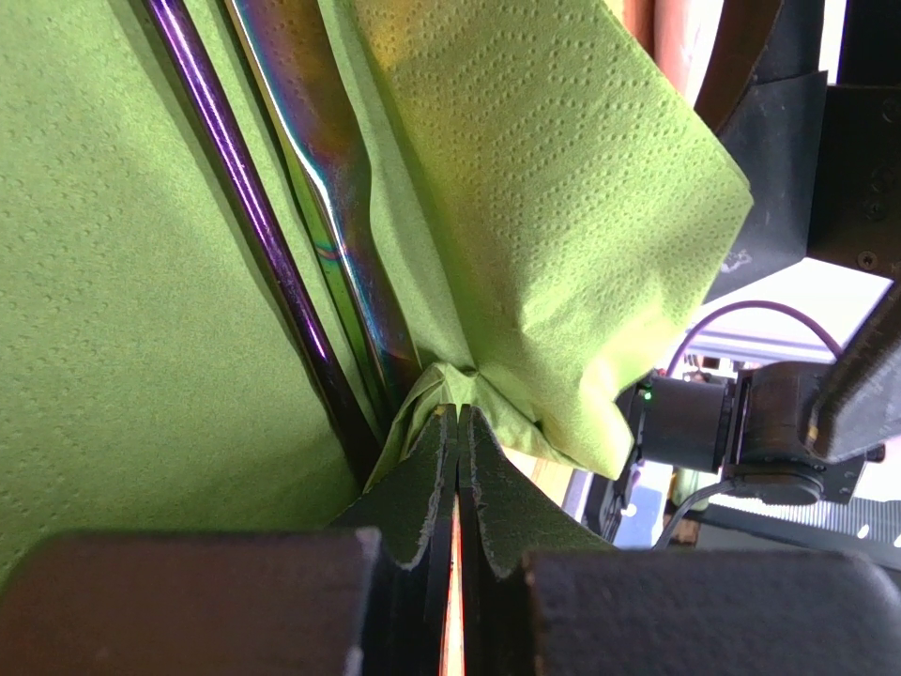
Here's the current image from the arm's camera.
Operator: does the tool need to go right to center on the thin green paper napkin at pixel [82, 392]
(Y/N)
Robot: N
